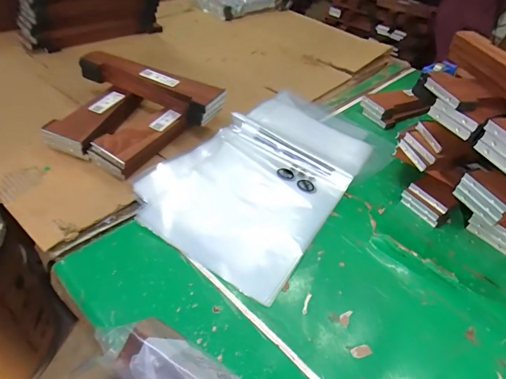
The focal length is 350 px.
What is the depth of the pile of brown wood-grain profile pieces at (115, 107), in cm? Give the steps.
Opposite edges: (78, 60), (211, 120)
Actual span ≈ 28.8 cm
Span in pixels = √((211 − 78)² + (120 − 60)²) = 146 px
Distance from the camera = focal length × actual span ÷ span in pixels = 350 × 28.8 ÷ 146 = 69.0 cm
